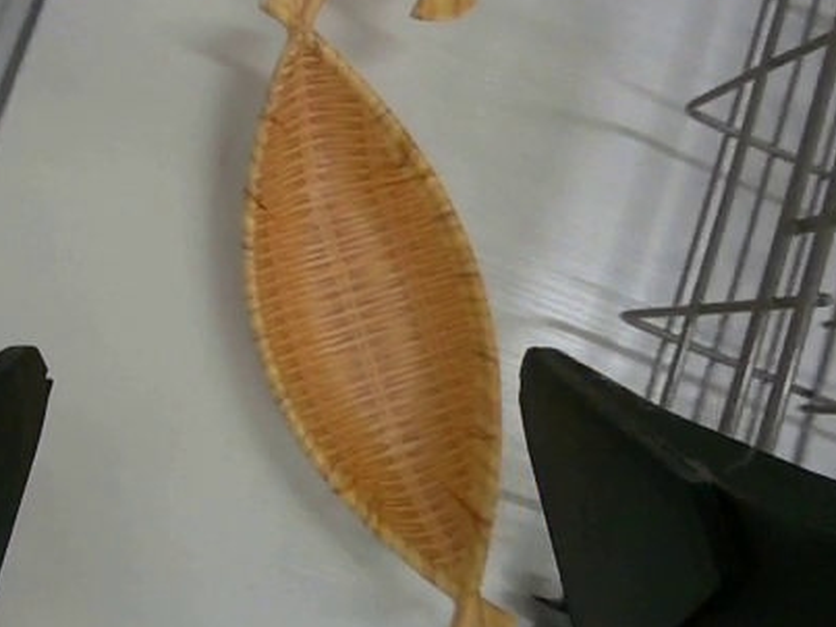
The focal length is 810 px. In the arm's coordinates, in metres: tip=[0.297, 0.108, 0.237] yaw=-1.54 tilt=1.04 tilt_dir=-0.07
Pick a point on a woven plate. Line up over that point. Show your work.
Woven plate: at (364, 281)
Where the gripper would land: (231, 382)
Offset right in the picture ≈ 0.061 m
Offset up in the picture ≈ 0.046 m
Picture right, in the arm's axes = (cos(yaw), sin(yaw)) = (cos(-1.54), sin(-1.54)) = (0.031, -1.000)
Picture up, in the arm's axes = (-sin(yaw), cos(yaw)) = (1.000, 0.031)
Move = offset right * picture right + offset up * picture up = 0.061 * (0.031, -1.000) + 0.046 * (1.000, 0.031) = (0.048, -0.060) m
New position = tip + move = (0.297, 0.108) + (0.048, -0.060) = (0.345, 0.048) m
Distance to move = sqrt(0.048^2 + (-0.060)^2) = 0.077 m
Lined up before the move (within 0.02 m)? 0.077 >= 0.02, so no
